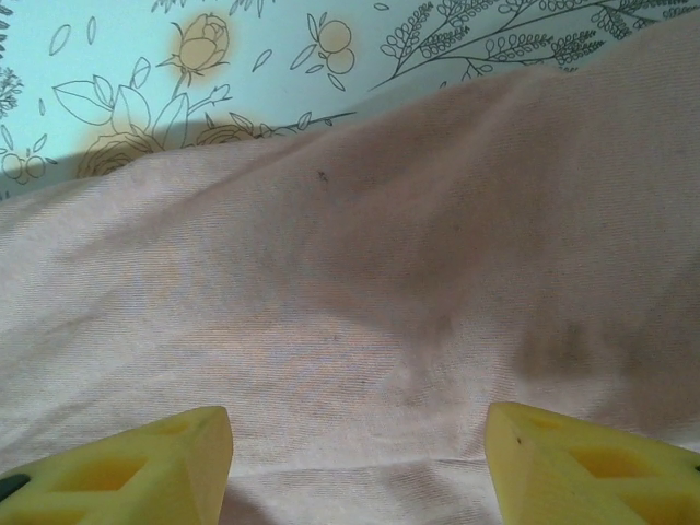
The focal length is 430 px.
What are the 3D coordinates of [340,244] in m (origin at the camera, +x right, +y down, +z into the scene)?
(-0.004, -0.005, 0.130)

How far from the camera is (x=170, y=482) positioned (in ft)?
0.212

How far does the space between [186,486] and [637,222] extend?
125 millimetres

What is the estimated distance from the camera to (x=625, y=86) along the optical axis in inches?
4.47

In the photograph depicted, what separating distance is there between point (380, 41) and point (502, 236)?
0.227ft

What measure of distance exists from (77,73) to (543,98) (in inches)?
6.12

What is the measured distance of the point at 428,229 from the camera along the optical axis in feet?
0.410

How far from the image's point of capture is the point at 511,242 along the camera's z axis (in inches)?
4.84

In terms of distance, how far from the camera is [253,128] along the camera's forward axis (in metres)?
0.139

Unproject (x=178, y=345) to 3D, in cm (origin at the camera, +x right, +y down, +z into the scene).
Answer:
(-5.7, 2.7, 13.9)

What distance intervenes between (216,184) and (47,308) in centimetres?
7.5

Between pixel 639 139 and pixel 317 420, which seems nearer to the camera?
pixel 639 139

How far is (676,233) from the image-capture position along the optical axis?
0.115 metres

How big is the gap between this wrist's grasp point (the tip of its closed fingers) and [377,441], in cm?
4.6

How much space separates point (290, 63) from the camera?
0.134 m

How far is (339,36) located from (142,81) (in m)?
0.070

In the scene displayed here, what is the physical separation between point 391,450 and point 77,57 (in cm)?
17.2

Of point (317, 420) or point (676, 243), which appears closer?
point (676, 243)

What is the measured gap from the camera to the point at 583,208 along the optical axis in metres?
0.119

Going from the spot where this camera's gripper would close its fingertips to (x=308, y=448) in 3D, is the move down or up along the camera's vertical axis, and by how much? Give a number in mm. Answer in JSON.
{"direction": "down", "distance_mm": 27}

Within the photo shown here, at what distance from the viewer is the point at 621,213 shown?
0.117 meters

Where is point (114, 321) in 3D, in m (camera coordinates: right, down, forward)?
(-0.079, 0.019, 0.140)

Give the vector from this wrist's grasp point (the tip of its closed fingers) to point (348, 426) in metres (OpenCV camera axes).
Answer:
(-0.003, 0.017, 0.043)

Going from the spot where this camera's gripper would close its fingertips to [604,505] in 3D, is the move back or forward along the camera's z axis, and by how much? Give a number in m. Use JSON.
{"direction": "back", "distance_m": 0.039}
